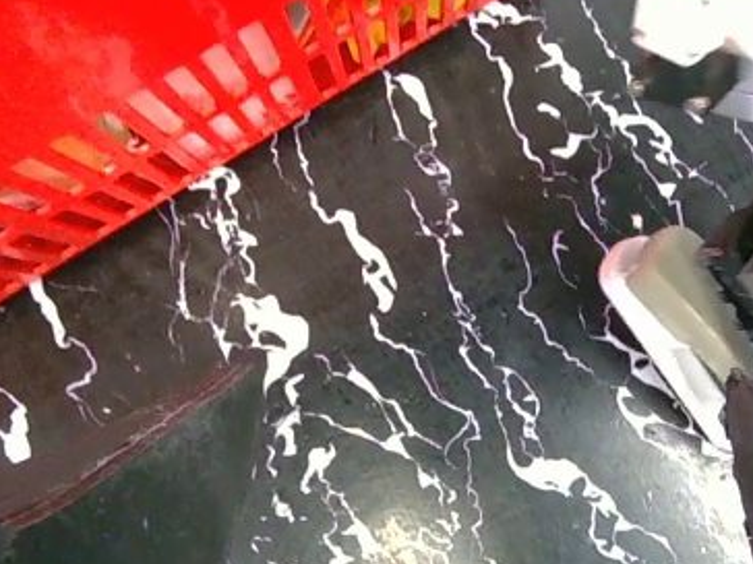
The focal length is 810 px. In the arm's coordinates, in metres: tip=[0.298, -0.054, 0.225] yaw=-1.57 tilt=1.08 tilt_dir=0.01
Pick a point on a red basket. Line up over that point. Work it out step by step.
Red basket: pixel (42, 83)
Going straight down, the gripper lands at: (499, 428)
Error right in the image ≈ -0.136 m
Error up in the image ≈ 0.094 m
Image right, in the arm's axes = (cos(yaw), sin(yaw)) = (cos(-1.57), sin(-1.57)) = (0.001, -1.000)
Image up, in the arm's axes = (-sin(yaw), cos(yaw)) = (1.000, 0.001)
Move = error right * image right + error up * image up = -0.136 * (0.001, -1.000) + 0.094 * (1.000, 0.001) = (0.094, 0.136) m
Goal = tip + move = (0.298, -0.054) + (0.094, 0.136) = (0.392, 0.082) m
Distance to move = sqrt(0.094^2 + 0.136^2) = 0.165 m
Lined up already (within 0.02 m)? 0.165 >= 0.02, so no
